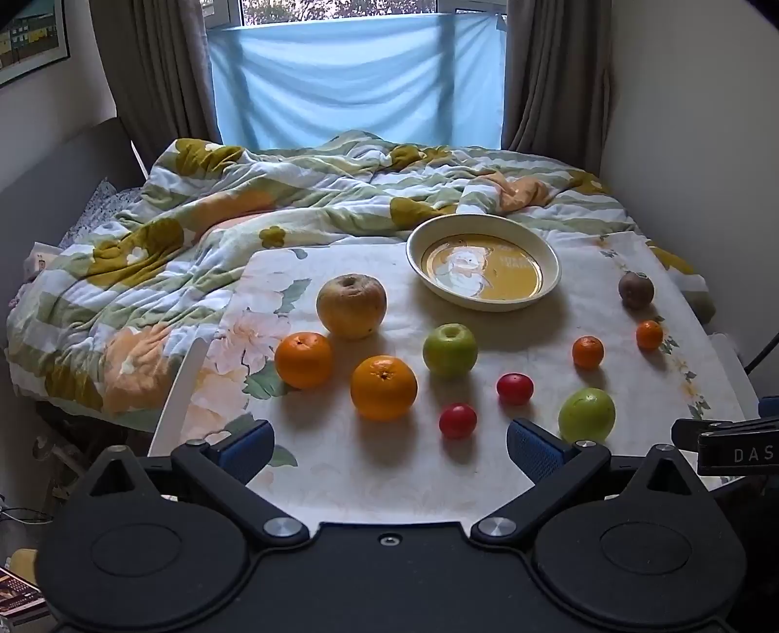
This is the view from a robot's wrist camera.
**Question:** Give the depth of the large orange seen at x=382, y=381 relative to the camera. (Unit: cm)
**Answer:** 29.6 cm

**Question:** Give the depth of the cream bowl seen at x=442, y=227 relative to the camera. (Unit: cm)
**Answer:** 49.8 cm

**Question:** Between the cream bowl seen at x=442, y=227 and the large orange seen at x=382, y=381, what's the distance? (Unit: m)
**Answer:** 0.291 m

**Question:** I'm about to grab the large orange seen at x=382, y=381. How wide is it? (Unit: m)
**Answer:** 0.056 m

